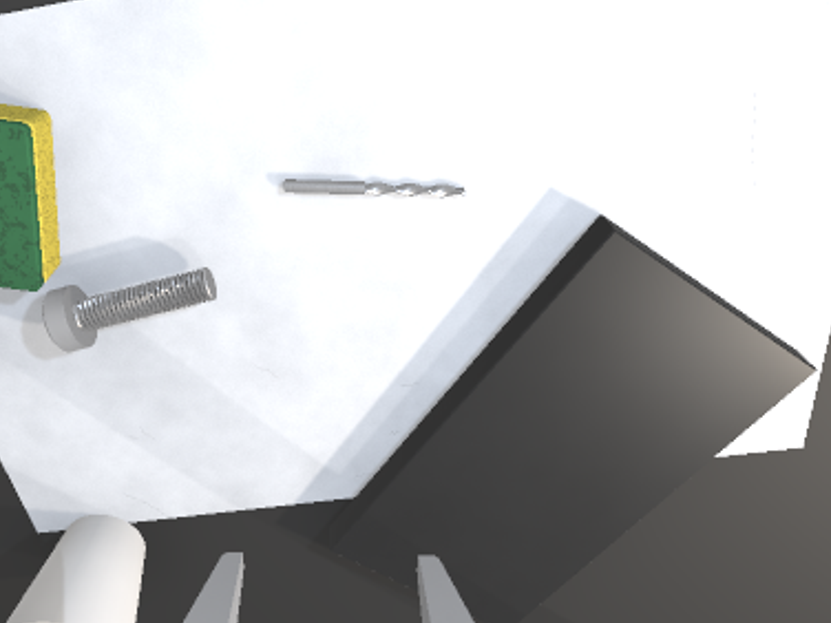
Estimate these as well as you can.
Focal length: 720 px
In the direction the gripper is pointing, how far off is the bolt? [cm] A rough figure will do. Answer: 19cm
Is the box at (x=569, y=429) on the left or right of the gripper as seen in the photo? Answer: right
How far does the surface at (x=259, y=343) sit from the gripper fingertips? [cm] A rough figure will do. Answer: 22cm
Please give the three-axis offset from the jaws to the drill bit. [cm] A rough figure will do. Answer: 2cm right, then 2cm up, then 20cm forward
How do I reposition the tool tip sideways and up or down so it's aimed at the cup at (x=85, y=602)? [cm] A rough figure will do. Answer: 12cm left, then 17cm down
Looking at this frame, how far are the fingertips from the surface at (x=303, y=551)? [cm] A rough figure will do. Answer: 30cm
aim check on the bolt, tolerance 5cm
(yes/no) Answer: no
